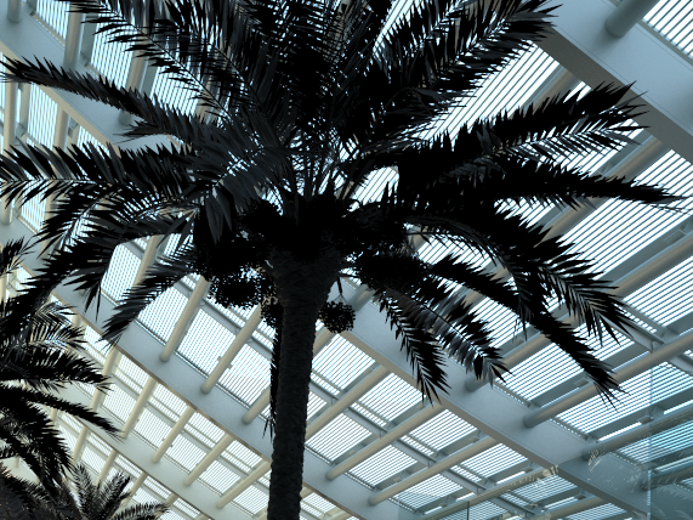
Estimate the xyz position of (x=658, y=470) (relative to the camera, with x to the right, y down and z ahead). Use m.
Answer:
(1.29, 0.87, 4.45)

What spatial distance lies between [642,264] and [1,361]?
6881 millimetres

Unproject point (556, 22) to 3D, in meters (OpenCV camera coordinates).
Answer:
(1.58, -1.75, 8.98)

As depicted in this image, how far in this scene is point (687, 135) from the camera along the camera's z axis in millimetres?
9039

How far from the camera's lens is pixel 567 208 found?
1092 centimetres

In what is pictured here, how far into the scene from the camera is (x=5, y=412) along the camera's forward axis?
40.5 ft

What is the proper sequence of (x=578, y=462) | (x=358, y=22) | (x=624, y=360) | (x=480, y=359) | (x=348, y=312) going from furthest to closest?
(x=624, y=360)
(x=480, y=359)
(x=348, y=312)
(x=358, y=22)
(x=578, y=462)

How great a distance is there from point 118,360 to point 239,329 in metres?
5.99

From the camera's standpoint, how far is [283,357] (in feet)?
25.7

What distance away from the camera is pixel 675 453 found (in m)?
4.50

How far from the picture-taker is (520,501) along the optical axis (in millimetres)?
6522

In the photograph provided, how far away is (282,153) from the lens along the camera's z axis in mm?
6803

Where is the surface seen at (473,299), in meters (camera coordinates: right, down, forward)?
(1.48, 0.48, 12.76)

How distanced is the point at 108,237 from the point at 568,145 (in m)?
3.56

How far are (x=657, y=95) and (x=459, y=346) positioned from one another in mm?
2533

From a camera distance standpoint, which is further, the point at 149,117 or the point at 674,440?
the point at 149,117

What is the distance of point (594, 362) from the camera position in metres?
8.51

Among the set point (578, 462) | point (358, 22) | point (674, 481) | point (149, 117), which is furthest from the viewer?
point (149, 117)

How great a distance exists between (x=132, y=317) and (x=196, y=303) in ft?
23.7

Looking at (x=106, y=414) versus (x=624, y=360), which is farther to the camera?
(x=106, y=414)

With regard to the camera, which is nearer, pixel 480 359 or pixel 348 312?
pixel 348 312

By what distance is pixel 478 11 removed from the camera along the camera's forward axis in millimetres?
7068

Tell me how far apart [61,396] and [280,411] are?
60.3 ft
